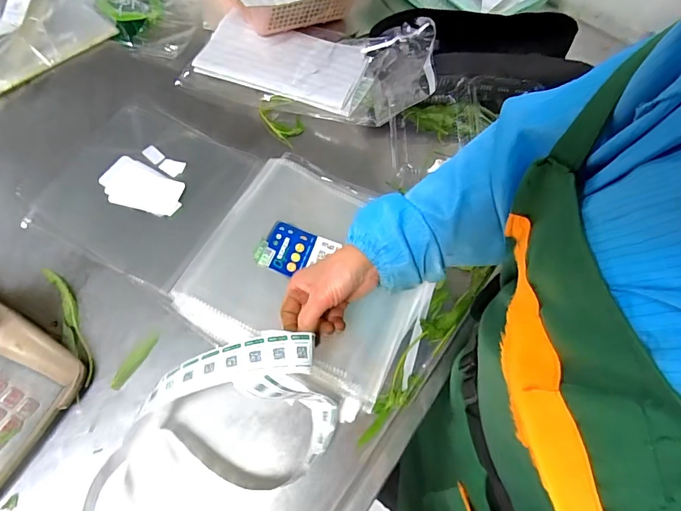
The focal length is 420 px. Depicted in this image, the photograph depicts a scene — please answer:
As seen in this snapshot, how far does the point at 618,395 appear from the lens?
21.4cm

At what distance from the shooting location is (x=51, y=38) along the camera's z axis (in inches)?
30.68

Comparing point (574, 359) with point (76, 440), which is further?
point (76, 440)

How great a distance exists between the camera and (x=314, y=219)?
0.63 m

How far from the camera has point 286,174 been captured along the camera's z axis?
0.65 meters

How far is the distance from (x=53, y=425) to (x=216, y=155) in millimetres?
435

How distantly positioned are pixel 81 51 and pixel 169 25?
190 mm

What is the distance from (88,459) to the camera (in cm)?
47.9

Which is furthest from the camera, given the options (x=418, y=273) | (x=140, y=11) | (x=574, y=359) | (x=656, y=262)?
(x=140, y=11)

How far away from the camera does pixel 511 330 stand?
1.017ft

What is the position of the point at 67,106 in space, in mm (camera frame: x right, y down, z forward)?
(-494, -270, 717)

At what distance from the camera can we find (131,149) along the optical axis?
67.6 centimetres

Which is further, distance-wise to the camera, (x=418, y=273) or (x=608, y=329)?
(x=418, y=273)

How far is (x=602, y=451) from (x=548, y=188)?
0.16 metres

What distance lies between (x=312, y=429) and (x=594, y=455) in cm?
35.2

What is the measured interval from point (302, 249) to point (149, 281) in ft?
0.70

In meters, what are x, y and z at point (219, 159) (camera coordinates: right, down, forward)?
(-0.204, -0.162, 0.683)

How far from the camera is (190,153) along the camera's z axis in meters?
0.68

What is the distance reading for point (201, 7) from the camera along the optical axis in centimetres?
90.9

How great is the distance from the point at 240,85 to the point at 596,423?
0.76 metres

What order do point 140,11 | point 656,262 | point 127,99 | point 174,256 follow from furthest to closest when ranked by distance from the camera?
point 140,11, point 127,99, point 174,256, point 656,262

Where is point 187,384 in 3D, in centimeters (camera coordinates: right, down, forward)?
(-14.9, 12.4, 40.7)

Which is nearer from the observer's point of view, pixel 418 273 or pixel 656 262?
pixel 656 262
